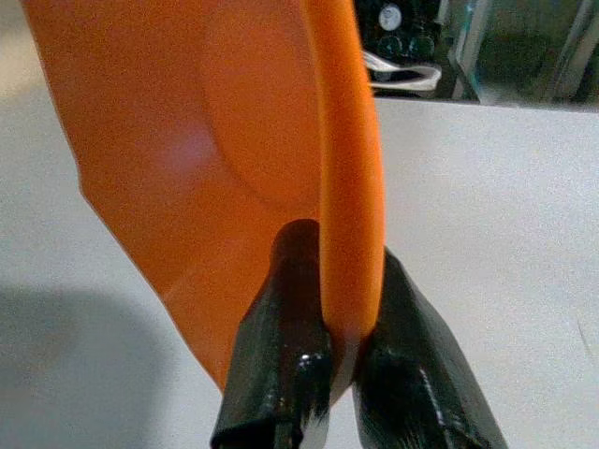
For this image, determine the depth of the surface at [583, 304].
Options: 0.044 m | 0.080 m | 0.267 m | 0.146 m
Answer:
0.267 m
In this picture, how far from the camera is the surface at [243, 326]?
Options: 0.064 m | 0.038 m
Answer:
0.064 m
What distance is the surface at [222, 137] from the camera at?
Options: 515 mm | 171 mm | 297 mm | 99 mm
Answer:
171 mm
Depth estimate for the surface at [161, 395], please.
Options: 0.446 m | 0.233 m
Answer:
0.233 m
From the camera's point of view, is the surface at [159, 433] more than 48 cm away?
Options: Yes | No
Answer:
No
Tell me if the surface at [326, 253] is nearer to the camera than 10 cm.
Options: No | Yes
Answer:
Yes
